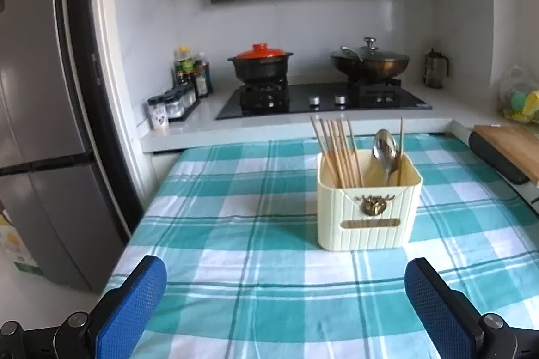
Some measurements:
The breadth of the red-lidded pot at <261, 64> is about 20 centimetres.
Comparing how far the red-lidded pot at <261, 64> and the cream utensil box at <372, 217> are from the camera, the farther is the red-lidded pot.
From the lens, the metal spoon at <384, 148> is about 48 centimetres away.
